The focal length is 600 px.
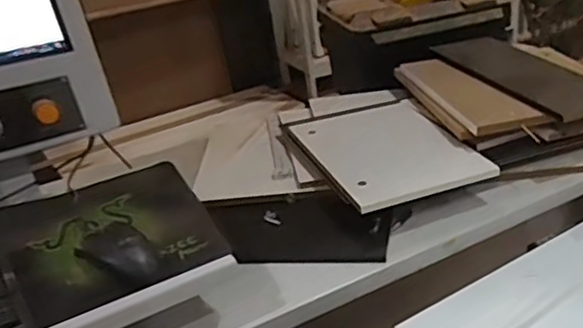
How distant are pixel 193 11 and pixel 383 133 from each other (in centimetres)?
134.1

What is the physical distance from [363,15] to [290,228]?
1.848 feet

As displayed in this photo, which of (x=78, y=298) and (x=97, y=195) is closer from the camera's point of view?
(x=78, y=298)

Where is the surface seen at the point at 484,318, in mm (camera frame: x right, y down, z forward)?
(256, 204, 743)

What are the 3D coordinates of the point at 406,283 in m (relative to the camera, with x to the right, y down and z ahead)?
(0.263, 0.271, 1.309)

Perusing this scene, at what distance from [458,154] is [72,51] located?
22.24 inches

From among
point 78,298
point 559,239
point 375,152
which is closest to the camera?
point 78,298

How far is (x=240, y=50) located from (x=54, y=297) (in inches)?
71.47

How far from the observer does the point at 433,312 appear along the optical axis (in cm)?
81.8

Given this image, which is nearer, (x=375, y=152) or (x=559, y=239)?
(x=559, y=239)

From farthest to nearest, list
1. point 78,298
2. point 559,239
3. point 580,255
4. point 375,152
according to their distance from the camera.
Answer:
point 375,152 → point 559,239 → point 580,255 → point 78,298

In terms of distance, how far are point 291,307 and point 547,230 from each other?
872 millimetres

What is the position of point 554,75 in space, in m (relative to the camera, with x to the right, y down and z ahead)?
(0.502, -0.168, 1.096)

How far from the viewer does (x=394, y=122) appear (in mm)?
1145

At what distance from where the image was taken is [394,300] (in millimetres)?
1301

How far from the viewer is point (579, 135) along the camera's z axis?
980 mm

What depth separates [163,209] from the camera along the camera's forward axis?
811 mm

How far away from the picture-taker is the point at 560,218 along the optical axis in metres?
1.421

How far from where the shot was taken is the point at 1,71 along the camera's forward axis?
780 millimetres

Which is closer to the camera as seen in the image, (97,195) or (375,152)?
(97,195)

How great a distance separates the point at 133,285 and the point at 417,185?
16.74 inches

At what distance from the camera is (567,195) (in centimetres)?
96.3

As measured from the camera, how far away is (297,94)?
249.3 centimetres
